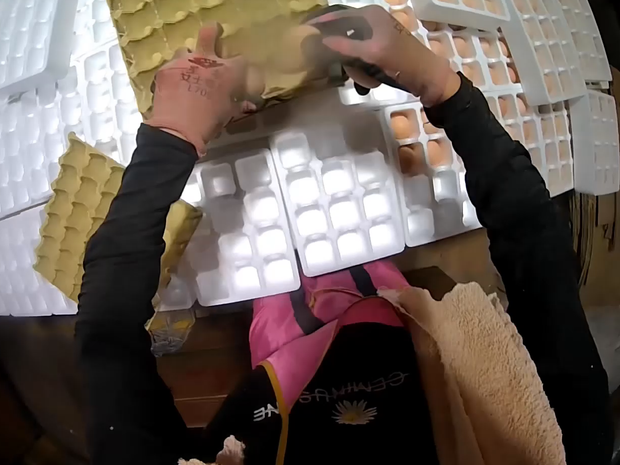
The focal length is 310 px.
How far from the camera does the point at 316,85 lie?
0.396 m

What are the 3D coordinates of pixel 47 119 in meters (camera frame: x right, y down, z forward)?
(-0.500, -0.216, 0.405)

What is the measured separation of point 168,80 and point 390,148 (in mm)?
359

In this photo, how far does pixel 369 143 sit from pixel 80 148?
0.483 meters

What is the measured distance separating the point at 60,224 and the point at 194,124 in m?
0.401

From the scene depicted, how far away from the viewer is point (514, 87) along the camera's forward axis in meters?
0.479

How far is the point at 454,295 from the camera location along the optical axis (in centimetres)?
26.6

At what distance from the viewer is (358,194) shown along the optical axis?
49.9 centimetres

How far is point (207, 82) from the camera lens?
0.242 meters

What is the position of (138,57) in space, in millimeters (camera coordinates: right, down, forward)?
(-215, -226, 305)

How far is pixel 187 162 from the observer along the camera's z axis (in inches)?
9.74

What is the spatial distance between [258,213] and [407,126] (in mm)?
315

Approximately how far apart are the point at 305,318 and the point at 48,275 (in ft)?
1.660

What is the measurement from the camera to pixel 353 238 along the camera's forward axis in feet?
1.906

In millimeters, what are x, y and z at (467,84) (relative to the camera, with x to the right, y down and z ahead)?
(146, -128, 229)

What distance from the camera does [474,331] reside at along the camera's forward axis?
218mm

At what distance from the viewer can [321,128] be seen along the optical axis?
46.9 centimetres
